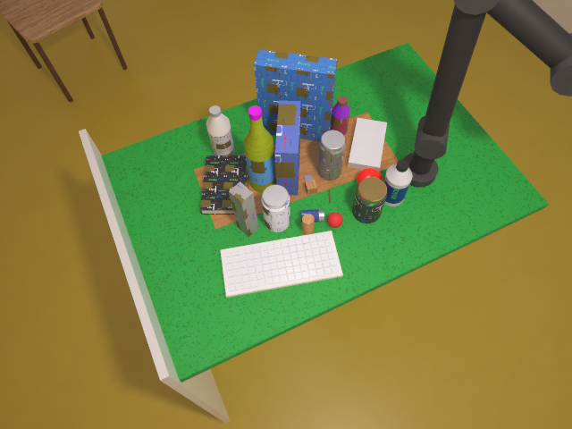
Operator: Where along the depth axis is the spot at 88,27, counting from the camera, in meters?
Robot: 2.91 m.
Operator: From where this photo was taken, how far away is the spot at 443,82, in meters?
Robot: 1.00 m.
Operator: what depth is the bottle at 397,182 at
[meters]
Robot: 1.19 m.
